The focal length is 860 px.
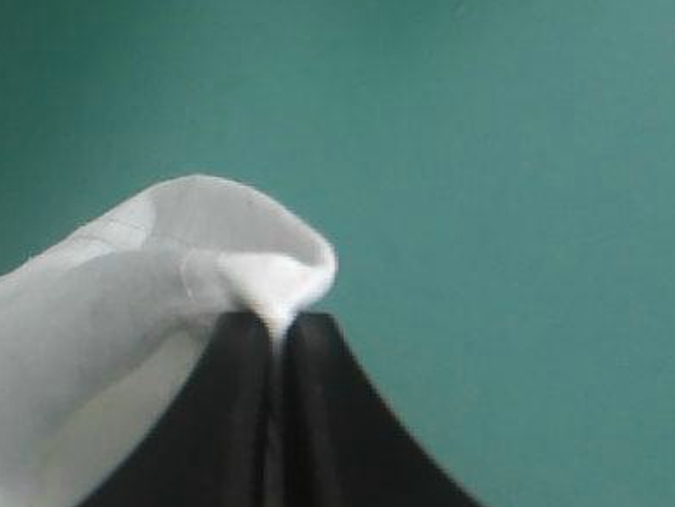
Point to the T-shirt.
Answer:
[148, 292]

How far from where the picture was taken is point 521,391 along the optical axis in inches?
16.55

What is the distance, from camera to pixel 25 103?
40.4 centimetres

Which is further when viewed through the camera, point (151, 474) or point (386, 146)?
point (386, 146)

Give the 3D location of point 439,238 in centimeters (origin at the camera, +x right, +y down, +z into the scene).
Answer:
(5.1, -0.8, 43.4)

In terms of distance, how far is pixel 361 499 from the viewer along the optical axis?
7.8cm

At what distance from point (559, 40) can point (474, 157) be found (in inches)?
3.71

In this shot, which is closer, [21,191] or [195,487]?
[195,487]

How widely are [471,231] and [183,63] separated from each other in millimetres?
170

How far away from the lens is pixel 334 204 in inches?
16.77

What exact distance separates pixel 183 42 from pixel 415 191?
0.469ft

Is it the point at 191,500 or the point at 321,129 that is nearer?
the point at 191,500

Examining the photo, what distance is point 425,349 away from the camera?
415 mm

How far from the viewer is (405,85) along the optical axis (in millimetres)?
455

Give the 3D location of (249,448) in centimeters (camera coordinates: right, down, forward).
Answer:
(-0.9, 1.9, 8.6)

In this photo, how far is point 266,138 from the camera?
1.405ft

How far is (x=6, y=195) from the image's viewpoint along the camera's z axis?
389mm

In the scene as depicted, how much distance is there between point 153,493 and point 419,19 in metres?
0.425
